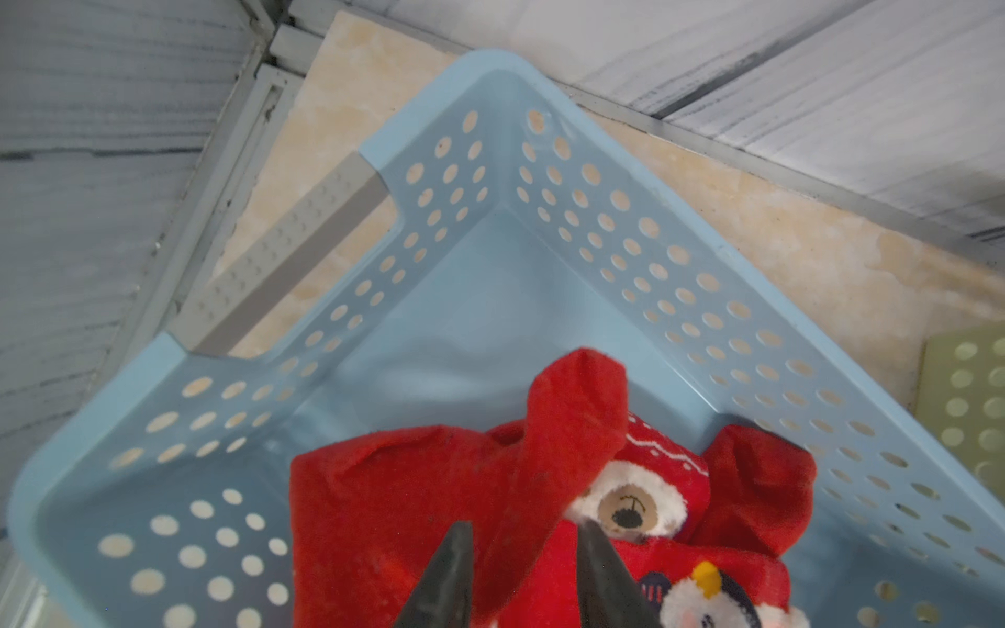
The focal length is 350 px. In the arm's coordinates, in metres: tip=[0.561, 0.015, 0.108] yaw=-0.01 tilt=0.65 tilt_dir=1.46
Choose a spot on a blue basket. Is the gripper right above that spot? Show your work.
Blue basket: pixel (542, 251)
Where the gripper would land: (512, 514)
Offset right in the image ≈ 0.022 m
Offset up in the image ≈ 0.108 m
Image right, in the arm's axes = (cos(yaw), sin(yaw)) = (cos(-0.01), sin(-0.01)) = (1.000, -0.010)
Image up, in the arm's axes = (-sin(yaw), cos(yaw)) = (0.010, 1.000)
Move = offset right × image right + offset up × image up = 0.022 × (1.000, -0.010) + 0.108 × (0.010, 1.000) = (0.023, 0.108) m
New position = tip + move = (0.561, 0.015) + (0.023, 0.108) = (0.584, 0.123) m
Length of the move = √(0.023² + 0.108²) = 0.110 m
Lined up (within 0.02 m)? 0.110 ≥ 0.02, so no
